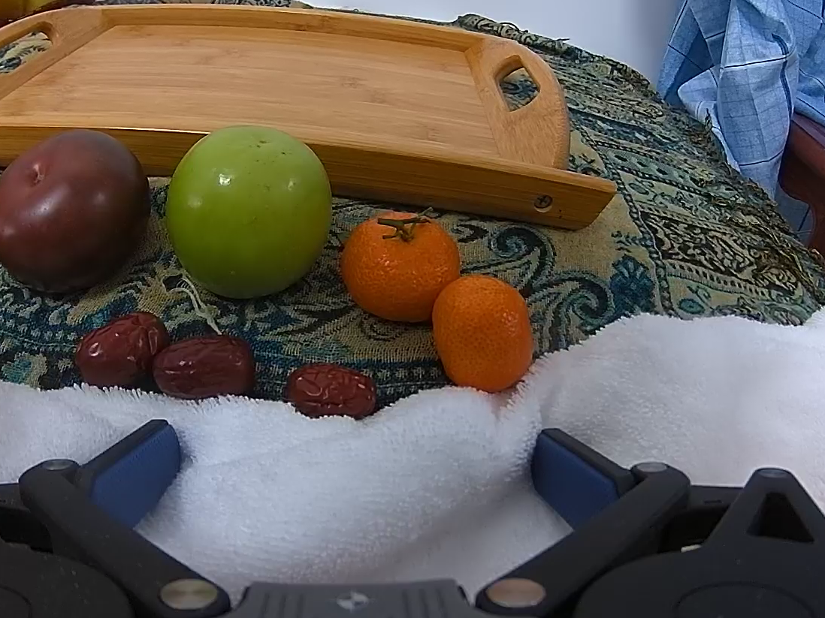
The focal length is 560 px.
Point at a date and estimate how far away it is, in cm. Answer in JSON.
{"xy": [321, 387], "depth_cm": 15.7}
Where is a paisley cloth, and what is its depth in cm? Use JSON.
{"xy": [689, 241], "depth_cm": 25.0}
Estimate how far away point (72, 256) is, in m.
0.173
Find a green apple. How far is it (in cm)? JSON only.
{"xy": [250, 194], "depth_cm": 16.8}
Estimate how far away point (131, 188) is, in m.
0.184
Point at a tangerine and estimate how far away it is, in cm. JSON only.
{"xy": [400, 258], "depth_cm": 17.9}
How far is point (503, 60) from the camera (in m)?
0.348
